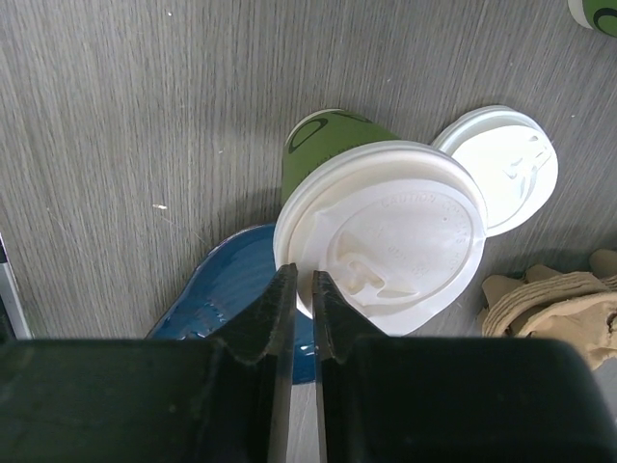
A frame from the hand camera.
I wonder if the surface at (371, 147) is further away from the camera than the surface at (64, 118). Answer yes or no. No.
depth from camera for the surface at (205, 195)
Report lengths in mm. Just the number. 245
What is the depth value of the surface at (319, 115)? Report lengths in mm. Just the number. 219
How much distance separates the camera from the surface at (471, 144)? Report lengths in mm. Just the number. 232
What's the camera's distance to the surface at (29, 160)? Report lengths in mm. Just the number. 213
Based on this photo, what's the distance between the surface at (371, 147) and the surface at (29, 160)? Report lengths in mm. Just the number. 198
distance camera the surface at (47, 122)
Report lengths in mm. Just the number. 204
